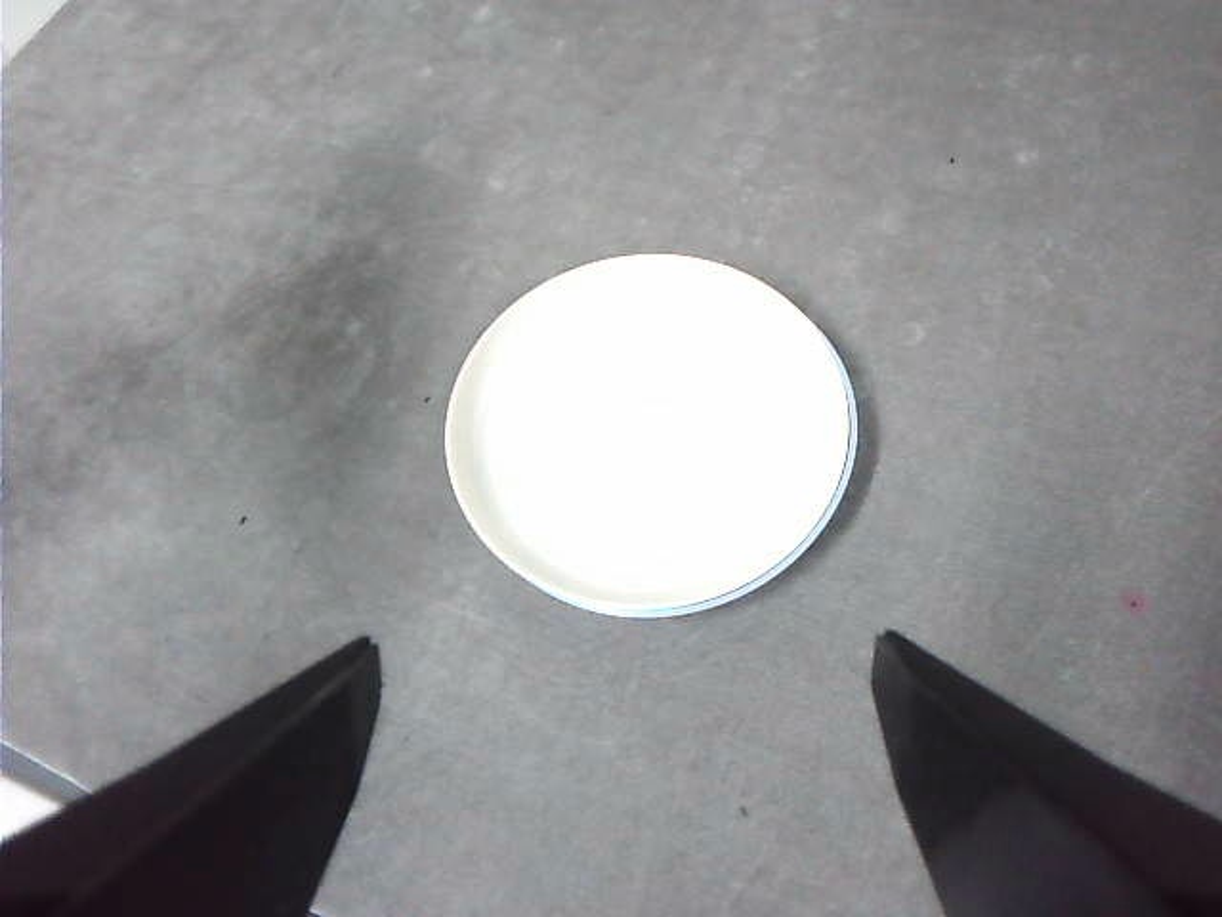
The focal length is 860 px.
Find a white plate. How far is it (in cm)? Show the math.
Pixel: (652, 419)
Endpoints: (515, 570), (785, 300)
Span in pixels = √((785 - 515)² + (570 - 300)²) = 382 px
True span ≈ 20.0 cm
Depth = focal length × true span / span in pixels = 860 × 20.0 / 382 = 45.0 cm
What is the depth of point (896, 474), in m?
0.43
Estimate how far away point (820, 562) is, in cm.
41.5
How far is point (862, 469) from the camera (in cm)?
43.4
